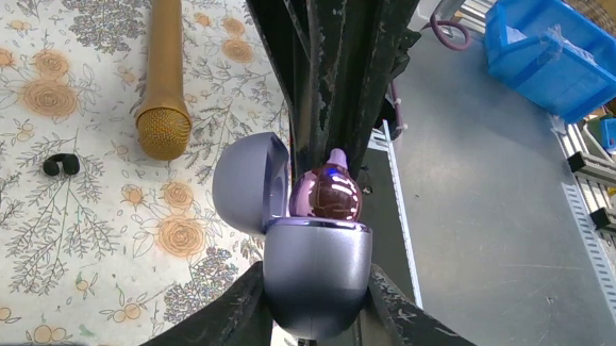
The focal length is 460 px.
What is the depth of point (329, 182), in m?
0.115
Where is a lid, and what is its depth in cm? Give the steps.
Pixel: (252, 165)
Endpoints: (251, 135), (251, 233)
Span in pixels = 233 − 135 = 98 px
Real span ≈ 2.6 cm
Depth = focal length × real span ÷ span in pixels = 460 × 2.6 ÷ 98 = 12.2 cm
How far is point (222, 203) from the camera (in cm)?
11.5
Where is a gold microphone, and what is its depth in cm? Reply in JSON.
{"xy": [162, 119], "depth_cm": 39.6}
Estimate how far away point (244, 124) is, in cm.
49.6
